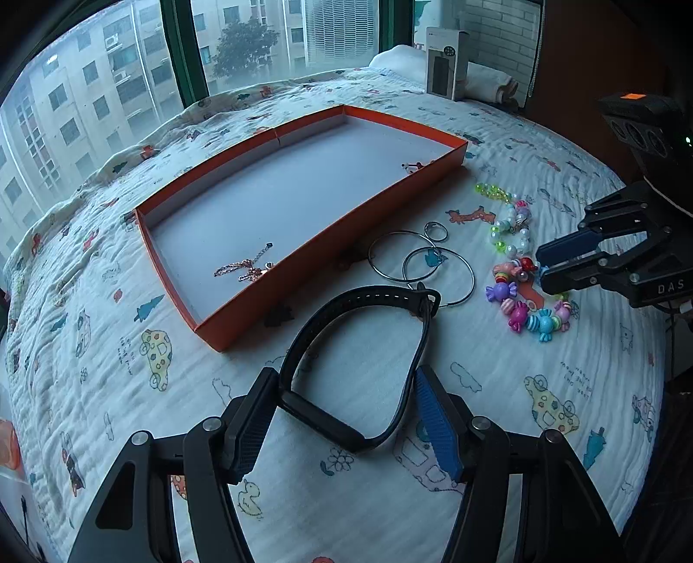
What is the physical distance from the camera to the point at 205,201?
0.23 m

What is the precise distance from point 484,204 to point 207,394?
0.26 m

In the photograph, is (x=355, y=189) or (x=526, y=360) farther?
(x=355, y=189)

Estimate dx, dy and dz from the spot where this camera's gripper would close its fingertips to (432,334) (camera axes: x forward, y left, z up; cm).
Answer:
(1.3, -4.8, 1.6)

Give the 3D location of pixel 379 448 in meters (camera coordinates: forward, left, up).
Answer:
(0.112, -0.015, -0.070)

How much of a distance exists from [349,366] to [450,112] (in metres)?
0.48

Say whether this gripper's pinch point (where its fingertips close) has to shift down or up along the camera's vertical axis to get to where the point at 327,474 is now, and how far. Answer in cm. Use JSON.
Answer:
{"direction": "down", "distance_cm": 4.7}

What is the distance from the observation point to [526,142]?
314mm

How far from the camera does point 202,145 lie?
12.27 inches

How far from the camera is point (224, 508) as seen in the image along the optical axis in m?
0.04

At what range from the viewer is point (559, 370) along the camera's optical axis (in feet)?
0.40

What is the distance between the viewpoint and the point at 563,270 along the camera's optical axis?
5.02 inches

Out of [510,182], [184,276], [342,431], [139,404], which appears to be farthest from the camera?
[510,182]

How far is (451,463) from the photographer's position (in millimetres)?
65

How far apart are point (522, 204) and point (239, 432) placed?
0.28 meters

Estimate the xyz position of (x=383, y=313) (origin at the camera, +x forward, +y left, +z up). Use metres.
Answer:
(0.153, -0.021, -0.007)

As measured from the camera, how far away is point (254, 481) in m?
0.10

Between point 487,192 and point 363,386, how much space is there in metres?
0.21

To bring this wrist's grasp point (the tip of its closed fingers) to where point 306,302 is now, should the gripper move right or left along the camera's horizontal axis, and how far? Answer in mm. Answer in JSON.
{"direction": "left", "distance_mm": 24}

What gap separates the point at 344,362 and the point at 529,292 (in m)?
0.14

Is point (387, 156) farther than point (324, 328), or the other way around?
point (387, 156)

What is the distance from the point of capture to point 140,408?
0.12 meters

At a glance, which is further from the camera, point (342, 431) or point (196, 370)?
point (196, 370)

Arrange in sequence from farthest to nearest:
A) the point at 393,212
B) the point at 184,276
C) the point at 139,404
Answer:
1. the point at 393,212
2. the point at 184,276
3. the point at 139,404

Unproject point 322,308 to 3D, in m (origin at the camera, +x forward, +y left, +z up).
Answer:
(0.138, 0.013, -0.004)

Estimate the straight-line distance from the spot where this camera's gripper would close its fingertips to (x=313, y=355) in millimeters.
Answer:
21

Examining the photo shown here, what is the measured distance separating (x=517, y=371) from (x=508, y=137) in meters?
0.40
